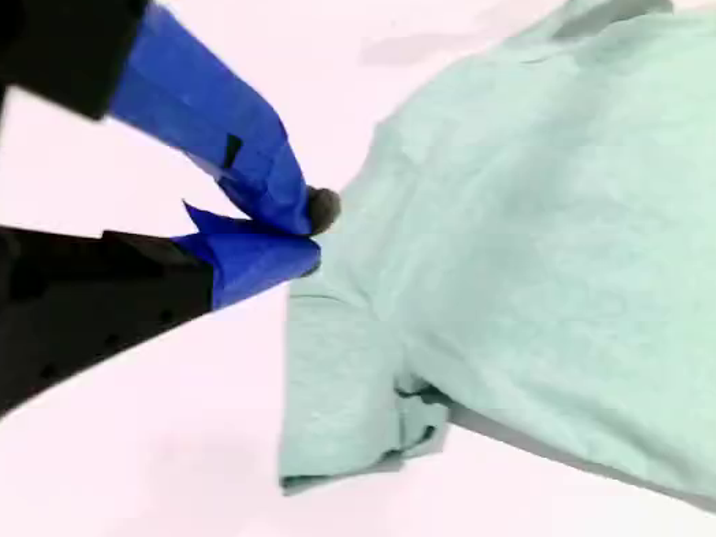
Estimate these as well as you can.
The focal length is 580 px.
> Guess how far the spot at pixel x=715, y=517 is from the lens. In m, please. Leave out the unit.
0.148
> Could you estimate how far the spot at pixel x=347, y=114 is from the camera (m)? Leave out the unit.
0.336
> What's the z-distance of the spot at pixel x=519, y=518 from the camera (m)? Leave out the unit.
0.165
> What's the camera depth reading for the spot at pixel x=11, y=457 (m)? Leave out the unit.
0.284
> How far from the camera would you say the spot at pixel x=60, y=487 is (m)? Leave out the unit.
0.256
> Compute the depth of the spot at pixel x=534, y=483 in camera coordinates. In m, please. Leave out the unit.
0.169
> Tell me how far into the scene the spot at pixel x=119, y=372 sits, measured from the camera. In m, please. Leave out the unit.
0.285
